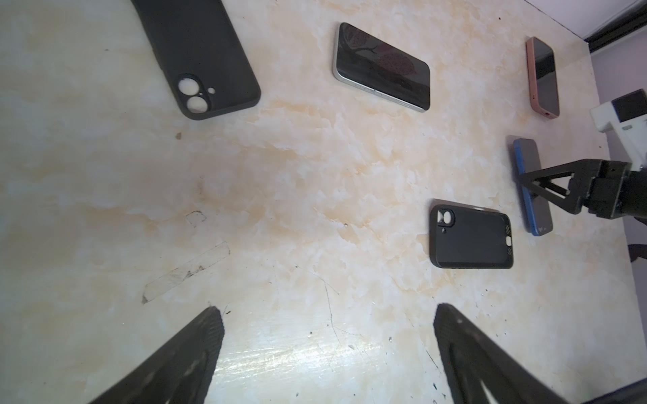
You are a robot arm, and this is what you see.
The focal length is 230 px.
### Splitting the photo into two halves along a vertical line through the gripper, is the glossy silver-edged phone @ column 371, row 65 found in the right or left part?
Right.

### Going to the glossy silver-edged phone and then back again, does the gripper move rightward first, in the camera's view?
Yes.

